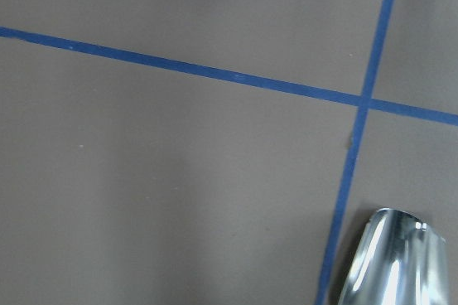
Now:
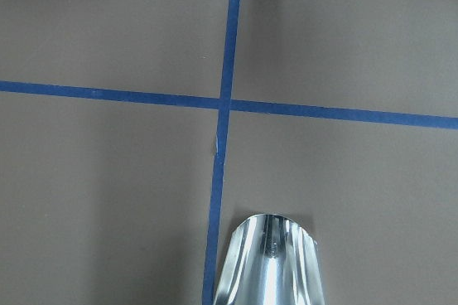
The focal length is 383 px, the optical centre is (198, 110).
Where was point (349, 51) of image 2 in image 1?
out of view
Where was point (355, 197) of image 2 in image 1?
out of view
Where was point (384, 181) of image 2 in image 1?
out of view
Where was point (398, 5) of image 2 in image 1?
out of view
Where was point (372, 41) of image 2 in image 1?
out of view
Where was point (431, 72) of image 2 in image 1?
out of view
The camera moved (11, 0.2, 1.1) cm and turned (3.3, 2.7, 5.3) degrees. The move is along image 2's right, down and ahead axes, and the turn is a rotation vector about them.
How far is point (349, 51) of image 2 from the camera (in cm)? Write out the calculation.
Same point in image 1: out of view, so can't triangulate
Depth by eye ≈ 34.2 cm
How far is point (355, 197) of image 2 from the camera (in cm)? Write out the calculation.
Same point in image 1: out of view, so can't triangulate
Depth by eye ≈ 33.8 cm
